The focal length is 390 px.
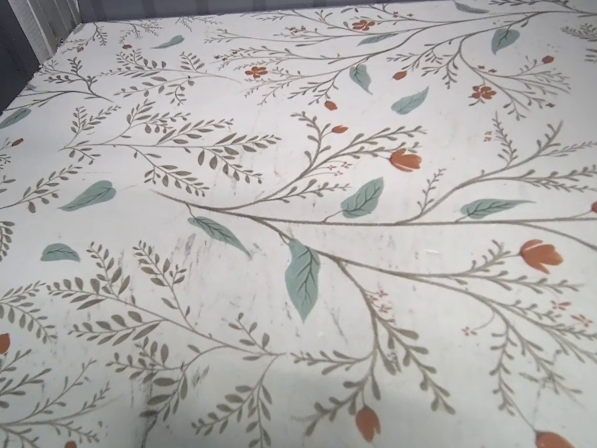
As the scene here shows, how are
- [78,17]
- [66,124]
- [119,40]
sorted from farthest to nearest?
1. [78,17]
2. [119,40]
3. [66,124]

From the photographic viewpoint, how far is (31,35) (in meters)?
0.368

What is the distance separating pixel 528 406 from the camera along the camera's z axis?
0.141 metres

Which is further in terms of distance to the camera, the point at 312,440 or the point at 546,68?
the point at 546,68

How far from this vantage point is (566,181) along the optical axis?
21.0 centimetres

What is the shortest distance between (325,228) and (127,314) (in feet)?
0.323

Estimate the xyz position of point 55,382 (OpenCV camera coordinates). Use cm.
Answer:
(-9.8, 6.0, 14.2)

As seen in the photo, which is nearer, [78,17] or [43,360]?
[43,360]

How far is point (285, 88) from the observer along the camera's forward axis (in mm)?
271

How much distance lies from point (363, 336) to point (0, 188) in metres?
0.223

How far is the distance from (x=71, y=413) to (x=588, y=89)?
30.7 cm

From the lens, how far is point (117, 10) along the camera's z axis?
0.401 m

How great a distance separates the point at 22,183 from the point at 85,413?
15.1cm

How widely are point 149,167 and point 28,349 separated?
113 millimetres

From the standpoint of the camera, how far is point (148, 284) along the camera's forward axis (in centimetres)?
17.2

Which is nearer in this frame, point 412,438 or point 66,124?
point 412,438

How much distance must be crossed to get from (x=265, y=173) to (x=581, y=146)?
15.8 centimetres

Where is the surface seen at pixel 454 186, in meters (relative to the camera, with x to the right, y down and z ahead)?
(0.073, -0.016, 0.208)

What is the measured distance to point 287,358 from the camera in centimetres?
15.0

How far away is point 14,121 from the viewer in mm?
260

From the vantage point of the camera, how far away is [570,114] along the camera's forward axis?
243 mm

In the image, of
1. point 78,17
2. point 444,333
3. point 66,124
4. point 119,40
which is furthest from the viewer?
point 78,17

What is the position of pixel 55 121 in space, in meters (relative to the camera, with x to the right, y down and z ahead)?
(-0.171, -0.068, 0.259)
